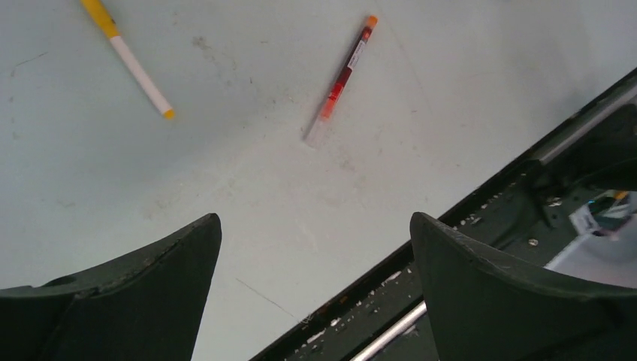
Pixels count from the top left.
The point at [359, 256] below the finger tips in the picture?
Yes.
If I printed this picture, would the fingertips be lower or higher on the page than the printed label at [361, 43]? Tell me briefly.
In the picture, the fingertips appear lower than the printed label at [361, 43].
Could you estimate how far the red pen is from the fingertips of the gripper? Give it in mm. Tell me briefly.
172 millimeters from the fingertips.
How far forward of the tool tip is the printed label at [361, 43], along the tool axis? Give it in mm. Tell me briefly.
Approximately 219 millimeters.
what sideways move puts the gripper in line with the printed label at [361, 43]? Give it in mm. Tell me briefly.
From here, 43 millimeters right.
